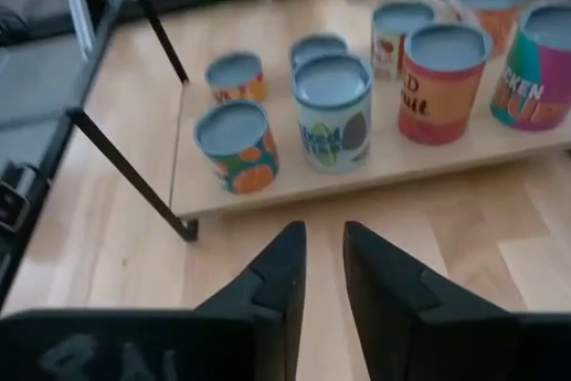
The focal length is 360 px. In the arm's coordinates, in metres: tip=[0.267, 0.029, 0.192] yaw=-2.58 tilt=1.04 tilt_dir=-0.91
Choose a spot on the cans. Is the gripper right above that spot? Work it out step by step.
Cans: at (332, 108)
Spot straight below the gripper: (355, 377)
Gap right in the picture ≈ 0.005 m (as if seen from straight overhead; perspective puts the point's pixel left of the landing spot)
Gap up in the picture ≈ 0.153 m
Picture right, in the arm's axes = (cos(yaw), sin(yaw)) = (cos(-2.58), sin(-2.58)) = (-0.846, -0.533)
Picture up, in the arm's axes = (-sin(yaw), cos(yaw)) = (0.533, -0.846)
Move = gap right · picture right + gap up · picture up = 0.005 · (-0.846, -0.533) + 0.153 · (0.533, -0.846) = (0.077, -0.132) m
Goal = tip + move = (0.267, 0.029) + (0.077, -0.132) = (0.344, -0.103) m
Distance to move = √(0.077² + (-0.132)²) = 0.153 m
Lined up (within 0.02 m)? 0.153 ≥ 0.02, so no
